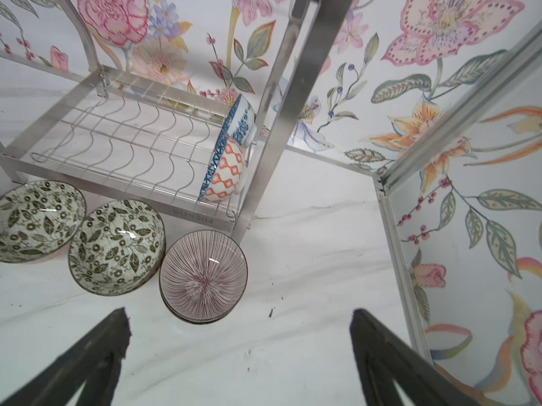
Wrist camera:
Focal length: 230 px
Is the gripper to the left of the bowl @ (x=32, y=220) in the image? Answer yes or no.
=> No
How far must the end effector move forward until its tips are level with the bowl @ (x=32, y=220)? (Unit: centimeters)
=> Around 22.6 cm
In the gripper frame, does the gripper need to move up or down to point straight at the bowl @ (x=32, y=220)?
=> Down
